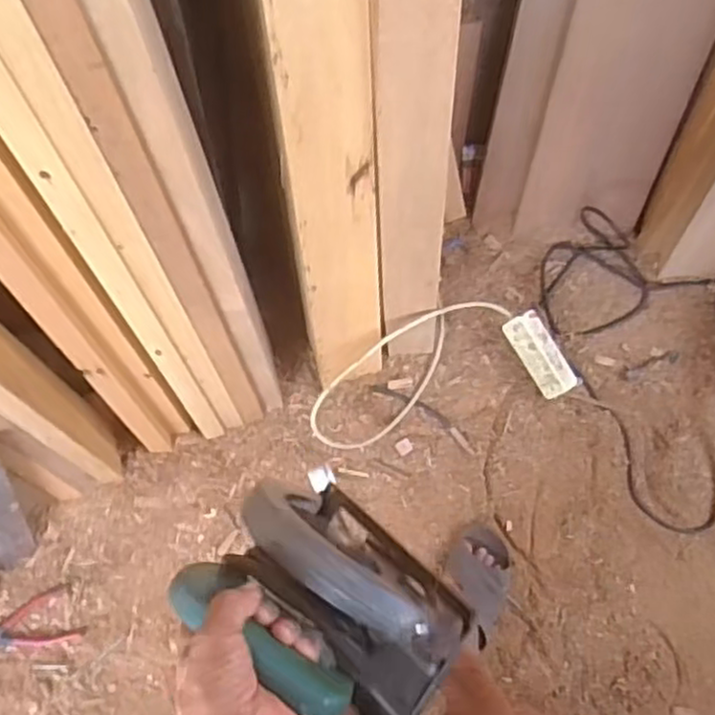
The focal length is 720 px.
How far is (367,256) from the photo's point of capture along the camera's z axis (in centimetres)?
103.6

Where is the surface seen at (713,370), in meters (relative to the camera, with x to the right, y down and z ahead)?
(0.639, 0.026, 1.279)

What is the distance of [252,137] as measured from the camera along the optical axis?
1.160 metres

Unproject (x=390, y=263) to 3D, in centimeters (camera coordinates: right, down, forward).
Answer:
(4.9, -13.4, 106.6)

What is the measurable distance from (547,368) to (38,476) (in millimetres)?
868

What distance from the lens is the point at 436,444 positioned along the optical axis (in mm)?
1275

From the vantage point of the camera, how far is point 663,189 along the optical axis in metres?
1.222

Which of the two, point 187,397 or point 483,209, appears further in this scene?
point 483,209

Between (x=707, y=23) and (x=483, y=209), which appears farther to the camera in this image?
(x=483, y=209)

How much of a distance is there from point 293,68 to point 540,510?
0.839 m

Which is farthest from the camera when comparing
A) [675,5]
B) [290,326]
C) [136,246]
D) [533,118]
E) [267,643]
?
[290,326]

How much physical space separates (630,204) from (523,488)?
537 millimetres

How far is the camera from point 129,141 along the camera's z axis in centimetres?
69.0

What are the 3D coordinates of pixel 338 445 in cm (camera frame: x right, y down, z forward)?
(-3.2, 15.6, 125.5)

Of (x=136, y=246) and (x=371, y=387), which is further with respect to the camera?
(x=371, y=387)

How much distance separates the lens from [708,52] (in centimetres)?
107.1

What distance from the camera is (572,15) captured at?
3.450 ft

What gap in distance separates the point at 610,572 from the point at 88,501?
0.906 m

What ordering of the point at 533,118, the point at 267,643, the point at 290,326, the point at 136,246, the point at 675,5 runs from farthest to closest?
the point at 290,326, the point at 533,118, the point at 675,5, the point at 136,246, the point at 267,643

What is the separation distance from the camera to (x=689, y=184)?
1.149m

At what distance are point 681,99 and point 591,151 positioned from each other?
0.151m

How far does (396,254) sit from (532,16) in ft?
1.286

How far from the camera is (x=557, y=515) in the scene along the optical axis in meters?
1.253
